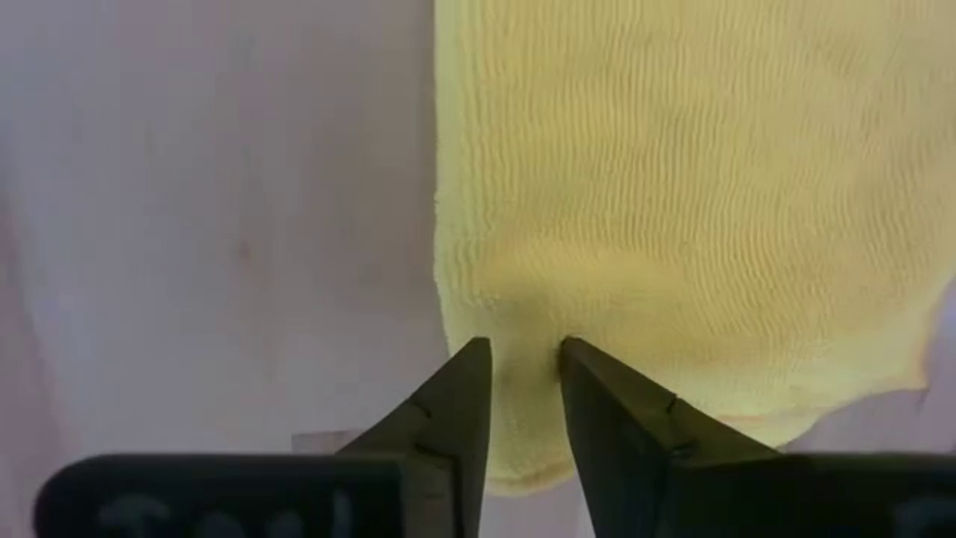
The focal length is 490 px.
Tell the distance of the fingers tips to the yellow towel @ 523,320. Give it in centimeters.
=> 1.2
